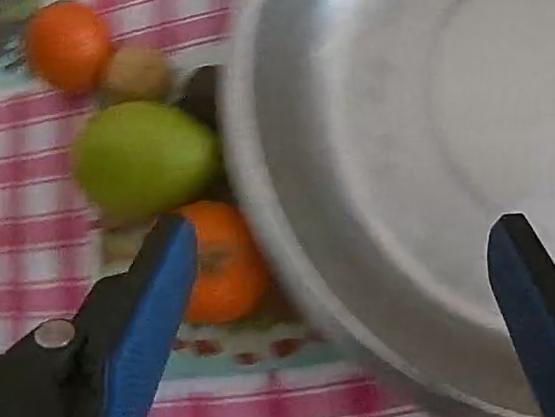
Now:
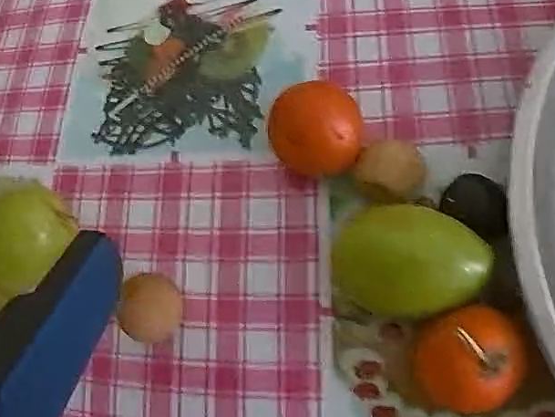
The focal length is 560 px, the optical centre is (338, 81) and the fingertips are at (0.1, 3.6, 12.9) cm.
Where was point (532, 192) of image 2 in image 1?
[252, 73]
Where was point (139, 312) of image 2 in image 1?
out of view
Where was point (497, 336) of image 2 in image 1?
[222, 230]
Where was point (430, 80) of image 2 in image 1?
out of view
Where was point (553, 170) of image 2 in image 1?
[294, 51]
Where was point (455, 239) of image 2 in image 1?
[169, 130]
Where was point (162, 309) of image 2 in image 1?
out of view
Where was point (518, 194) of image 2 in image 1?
[234, 77]
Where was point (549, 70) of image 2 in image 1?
out of view
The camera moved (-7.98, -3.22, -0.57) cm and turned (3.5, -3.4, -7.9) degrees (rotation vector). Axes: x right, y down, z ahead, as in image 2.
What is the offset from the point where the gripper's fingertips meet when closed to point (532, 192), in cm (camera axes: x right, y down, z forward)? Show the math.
Same point in image 1: (252, 73)
Lens distortion: large, but it has little effect on this depth
Corrected for the turn = (252, 73) rotated by (-3.5, 3.4, 7.9) degrees = (285, 98)
Parallax in x = 285 - 532 = -247 px
Pixels from centre = 285 - 338 = -53 px
Depth = (focal length · move right - pixels from centre · move ahead) / parallax = (560 · (-7.98) - (-53) · (-0.57)) / (-247) = (-4468.8 - 30.21) / (-247) = -4499.01 / (-247) = 18.2 cm
Right of the camera ≈ 6.7 cm
Down from the camera ≈ 3.8 cm
Offset = (right, down, depth) - fingertips = (6.7, 3.8, 18.2) - (0.1, 3.6, 12.9) = (6.6, 0.2, 5.3) cm
Between the fingers? no
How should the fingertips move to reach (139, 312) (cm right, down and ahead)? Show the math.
Same point in image 1: out of view, so can't triangulate
Estimated depth ≈ 17.5 cm
Right of the camera ≈ -7.0 cm
Down from the camera ≈ 8.1 cm
Offset = (right, down, depth) - fingertips = (-7.0, 8.1, 17.5) - (0.1, 3.6, 12.9) = (-7.1, 4.5, 4.6) cm
Between the fingers? no
